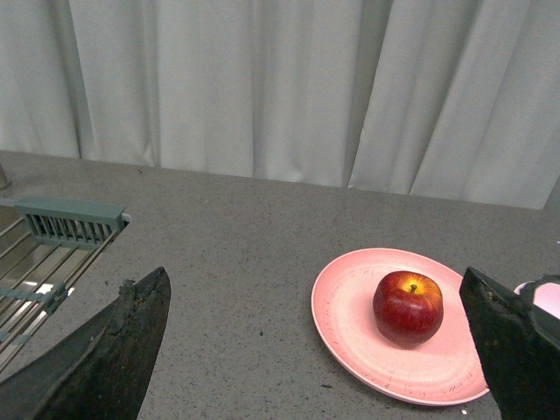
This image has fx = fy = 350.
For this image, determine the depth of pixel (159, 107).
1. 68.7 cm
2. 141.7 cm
1.
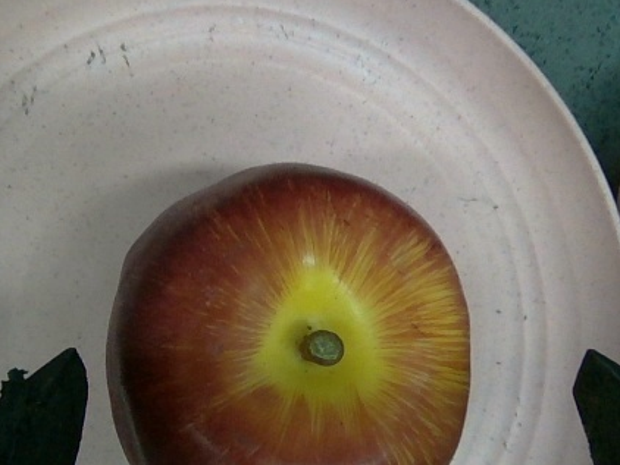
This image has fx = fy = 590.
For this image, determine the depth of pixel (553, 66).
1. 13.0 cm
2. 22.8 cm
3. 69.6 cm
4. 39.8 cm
2.
